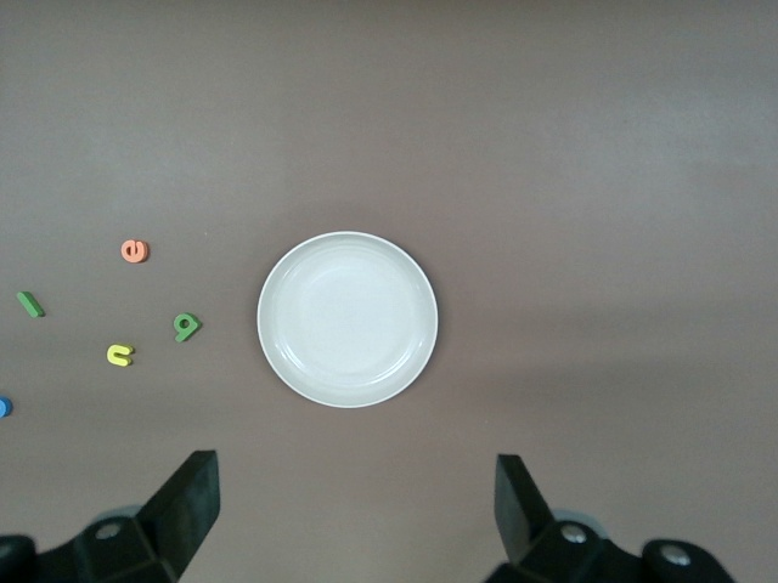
1. Quick one: is the beige plate at (347,318) under 10 cm wide?
no
2. If I'm looking through this camera, how far away is the beige plate at (347,318)? Reply in plain English.
In this image, the depth of the beige plate at (347,318) is roughly 53.8 cm.
